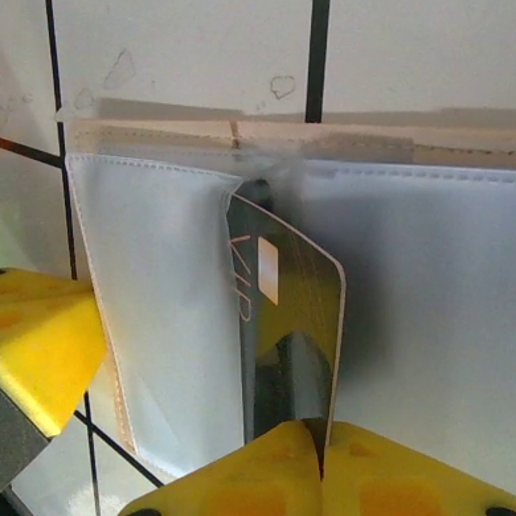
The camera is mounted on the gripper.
**How far is the dark card near (289, 322) from the end effector fingertips? (Unit: mm)**
Close to 24 millimetres.

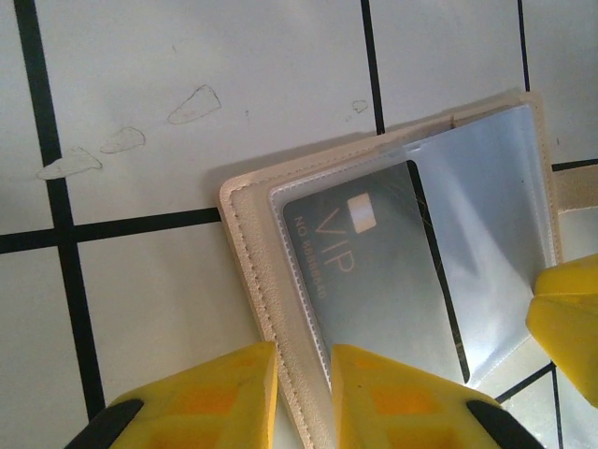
**How far is the grey VIP card from the end effector fingertips? (Unit: mm)**
Close to 43 millimetres.

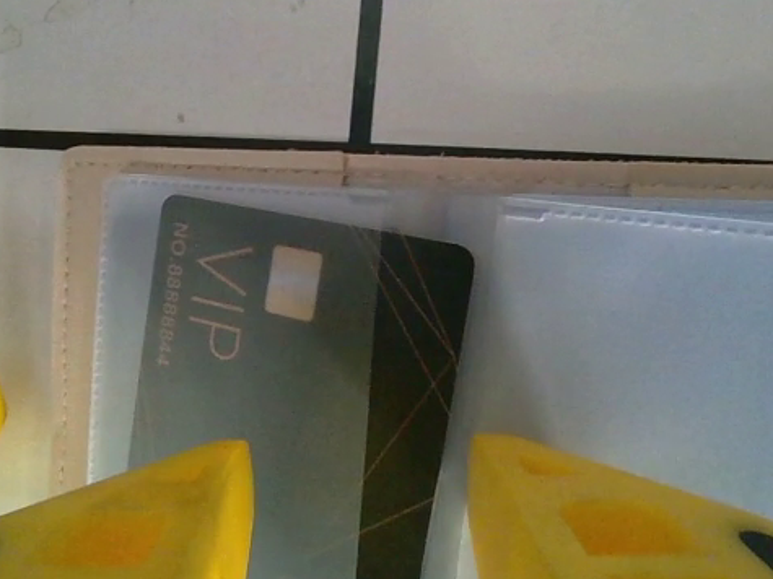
**How far is the card holder near (78, 327) from the end effector fingertips? (Unit: mm)**
Close to 68 millimetres.

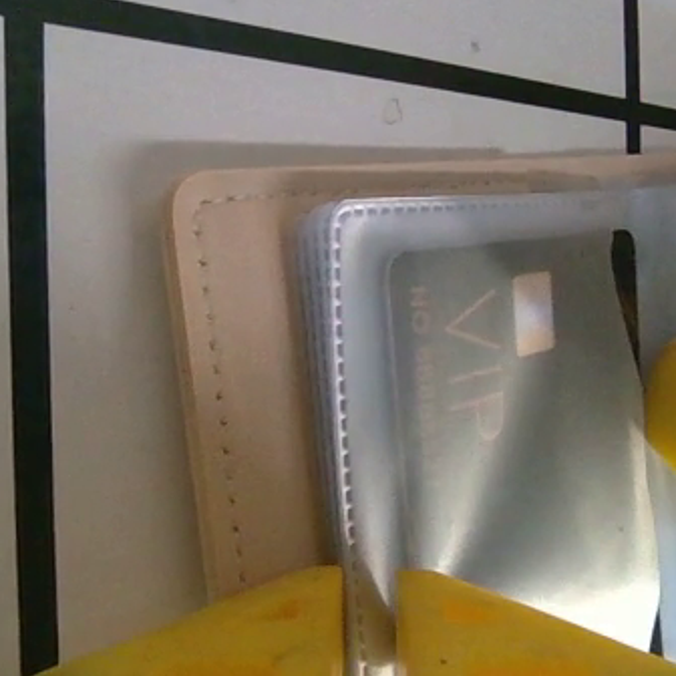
**How far is the silver card near (510, 435) from the end effector fingertips? (Unit: mm)**
Close to 30 millimetres.

